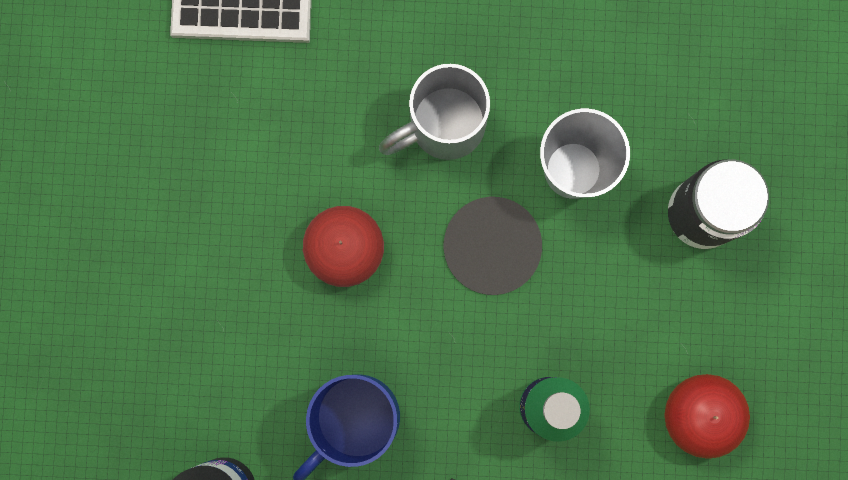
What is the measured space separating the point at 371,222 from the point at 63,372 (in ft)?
1.053

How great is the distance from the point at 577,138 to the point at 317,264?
0.267 m

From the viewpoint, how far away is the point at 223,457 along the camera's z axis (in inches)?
52.06

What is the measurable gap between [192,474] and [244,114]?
35.8cm

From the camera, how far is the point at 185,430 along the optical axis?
1.327 m

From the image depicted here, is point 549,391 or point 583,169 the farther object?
point 583,169

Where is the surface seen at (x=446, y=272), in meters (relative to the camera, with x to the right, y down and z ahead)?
(0.021, 0.030, 1.339)

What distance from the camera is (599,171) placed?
4.401 ft

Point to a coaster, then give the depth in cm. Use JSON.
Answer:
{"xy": [492, 245], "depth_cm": 133.7}

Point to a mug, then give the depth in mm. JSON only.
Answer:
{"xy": [444, 114], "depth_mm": 1348}

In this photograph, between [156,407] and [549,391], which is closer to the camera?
[549,391]

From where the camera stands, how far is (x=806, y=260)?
1338 millimetres

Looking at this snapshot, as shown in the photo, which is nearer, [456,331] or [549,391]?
[549,391]

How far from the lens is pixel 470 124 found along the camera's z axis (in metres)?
1.347

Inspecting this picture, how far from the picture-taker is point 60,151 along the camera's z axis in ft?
4.434

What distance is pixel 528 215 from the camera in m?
1.339

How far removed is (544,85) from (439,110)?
10.2cm

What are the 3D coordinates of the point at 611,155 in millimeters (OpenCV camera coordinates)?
(168, -76, 1293)

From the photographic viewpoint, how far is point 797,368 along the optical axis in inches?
52.31
